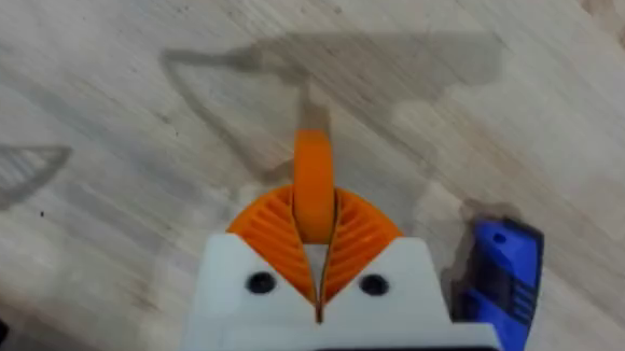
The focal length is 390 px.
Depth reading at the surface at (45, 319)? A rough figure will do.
28 centimeters
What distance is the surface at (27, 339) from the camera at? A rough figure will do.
29 centimeters
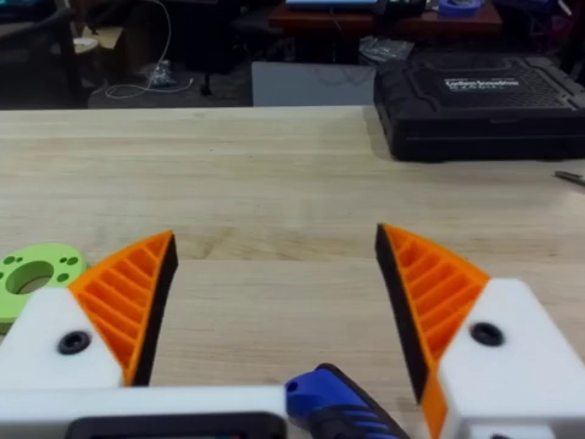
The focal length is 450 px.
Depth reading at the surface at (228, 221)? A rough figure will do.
45 centimeters
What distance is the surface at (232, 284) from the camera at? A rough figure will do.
38 centimeters
